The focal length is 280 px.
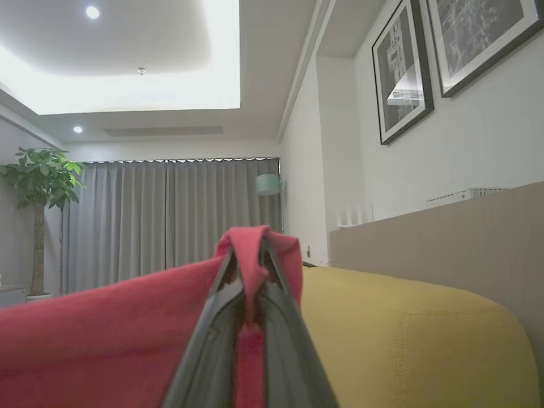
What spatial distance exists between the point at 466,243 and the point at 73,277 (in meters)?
4.099

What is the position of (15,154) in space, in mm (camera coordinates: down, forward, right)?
(-543, 2753, -2739)

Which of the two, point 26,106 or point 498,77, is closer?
point 498,77

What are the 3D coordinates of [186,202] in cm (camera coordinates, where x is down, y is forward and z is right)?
(-2.7, 369.1, -115.7)

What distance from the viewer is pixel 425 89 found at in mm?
1289

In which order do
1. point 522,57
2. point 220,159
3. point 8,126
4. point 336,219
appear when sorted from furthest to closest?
point 220,159, point 8,126, point 336,219, point 522,57

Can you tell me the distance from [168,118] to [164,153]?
58.2cm

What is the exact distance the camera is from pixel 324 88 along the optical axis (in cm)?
205.1

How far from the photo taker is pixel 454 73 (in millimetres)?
1112

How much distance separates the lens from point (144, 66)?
97.12 inches

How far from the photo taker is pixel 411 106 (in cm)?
138.1

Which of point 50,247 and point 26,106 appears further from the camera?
point 50,247

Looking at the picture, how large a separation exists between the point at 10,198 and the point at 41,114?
944mm

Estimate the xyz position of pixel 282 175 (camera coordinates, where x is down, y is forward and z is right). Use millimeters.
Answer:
(-369, 3719, 130)

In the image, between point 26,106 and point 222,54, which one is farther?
point 26,106

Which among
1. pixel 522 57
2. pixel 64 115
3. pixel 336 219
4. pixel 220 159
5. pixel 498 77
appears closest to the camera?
pixel 522 57

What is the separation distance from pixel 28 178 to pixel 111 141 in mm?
1275

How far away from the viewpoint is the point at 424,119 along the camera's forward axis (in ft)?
4.406

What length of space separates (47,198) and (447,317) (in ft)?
11.933

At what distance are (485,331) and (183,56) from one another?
8.647 feet

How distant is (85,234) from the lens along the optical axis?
345.3cm

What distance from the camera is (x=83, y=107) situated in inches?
113.02

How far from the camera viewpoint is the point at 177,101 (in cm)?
298.4
